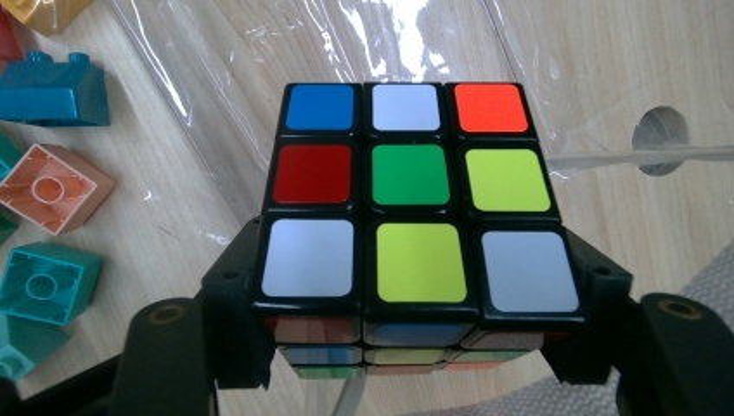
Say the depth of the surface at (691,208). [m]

0.285 m

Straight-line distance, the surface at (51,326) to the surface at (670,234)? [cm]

40.8 cm

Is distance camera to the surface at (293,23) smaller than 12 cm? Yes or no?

No

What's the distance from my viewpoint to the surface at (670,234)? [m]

0.284 m

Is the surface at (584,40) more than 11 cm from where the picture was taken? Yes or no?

Yes

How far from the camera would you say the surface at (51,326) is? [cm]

19.6 cm

